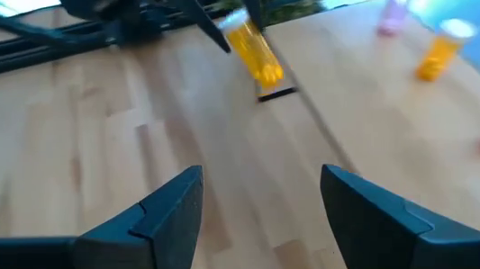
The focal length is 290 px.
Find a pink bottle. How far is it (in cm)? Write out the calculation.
Location: (396, 10)
Endpoints: (386, 3), (407, 12)
Span in the image = √((407 − 386)² + (12 − 3)²) = 23 px
Physical span ≈ 2.8 cm
Depth = focal length × physical span ÷ span in the image = 290 × 2.8 ÷ 23 = 35.3 cm
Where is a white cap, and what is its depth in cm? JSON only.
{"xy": [458, 28], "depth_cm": 26.7}
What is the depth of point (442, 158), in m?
0.264
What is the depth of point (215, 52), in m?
0.567
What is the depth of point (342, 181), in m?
0.088
